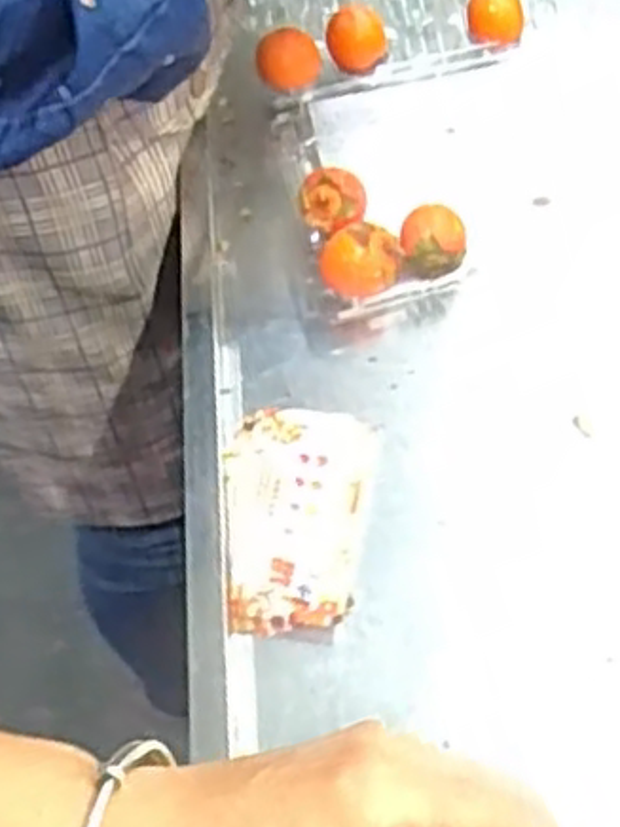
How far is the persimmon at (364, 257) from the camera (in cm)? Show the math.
Edge pixels: (317, 262), (401, 262)
Physical size ≈ 4.9 cm
Apparent size = 401 - 317 = 84 px
Focal length ≈ 1100 px
Depth = focal length × physical size / apparent size = 1100 × 4.9 / 84 = 64.2 cm
